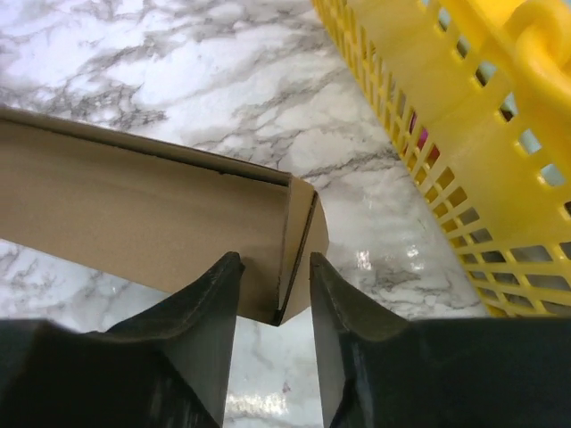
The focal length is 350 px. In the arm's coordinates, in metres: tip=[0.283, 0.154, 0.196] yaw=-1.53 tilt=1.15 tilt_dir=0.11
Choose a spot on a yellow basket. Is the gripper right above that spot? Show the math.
Yellow basket: at (470, 75)
Where the gripper would land: (279, 266)
Offset right in the image ~ 0.087 m
Offset up in the image ~ 0.076 m
Image right, in the arm's axes = (cos(yaw), sin(yaw)) = (cos(-1.53), sin(-1.53)) = (0.041, -0.999)
Image up, in the arm's axes = (-sin(yaw), cos(yaw)) = (0.999, 0.041)
Move = offset right * image right + offset up * image up = 0.087 * (0.041, -0.999) + 0.076 * (0.999, 0.041) = (0.079, -0.084) m
New position = tip + move = (0.283, 0.154) + (0.079, -0.084) = (0.362, 0.070) m
Length of the move = sqrt(0.079**2 + (-0.084)**2) = 0.115 m
Lined up (within 0.02 m)? 0.115 >= 0.02, so no
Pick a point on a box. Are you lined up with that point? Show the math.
Box: at (141, 209)
Where the gripper would land: (279, 266)
Offset right in the image ~ -0.073 m
Offset up in the image ~ 0.031 m
Image right, in the arm's axes = (cos(yaw), sin(yaw)) = (cos(-1.53), sin(-1.53)) = (0.041, -0.999)
Image up, in the arm's axes = (-sin(yaw), cos(yaw)) = (0.999, 0.041)
Move = offset right * image right + offset up * image up = -0.073 * (0.041, -0.999) + 0.031 * (0.999, 0.041) = (0.028, 0.074) m
New position = tip + move = (0.283, 0.154) + (0.028, 0.074) = (0.311, 0.228) m
Length of the move = sqrt(0.028**2 + 0.074**2) = 0.079 m
Lined up (within 0.02 m)? 0.079 >= 0.02, so no
